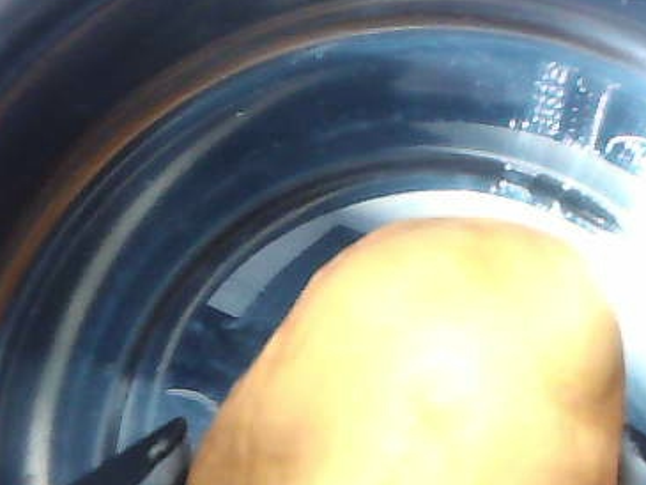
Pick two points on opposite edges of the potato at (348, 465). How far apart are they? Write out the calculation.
Actual size: about 6.0 cm
Edges: (192, 465), (618, 465)
Size in the image = 618 - 192 = 426 px
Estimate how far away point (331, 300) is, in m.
0.107
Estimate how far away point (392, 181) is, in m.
0.188
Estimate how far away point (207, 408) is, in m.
0.189
